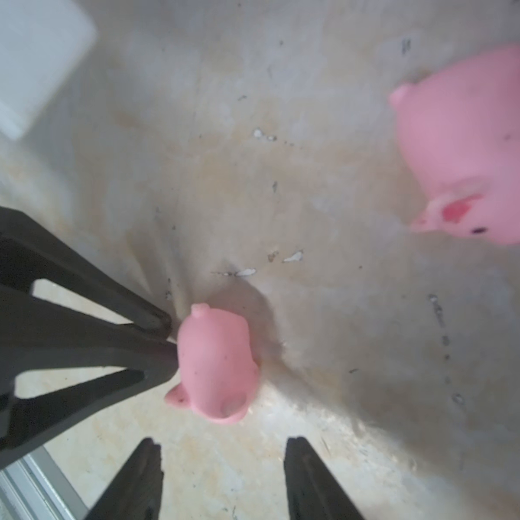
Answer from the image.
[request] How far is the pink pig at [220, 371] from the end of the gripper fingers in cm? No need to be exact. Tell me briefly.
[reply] Roughly 2 centimeters.
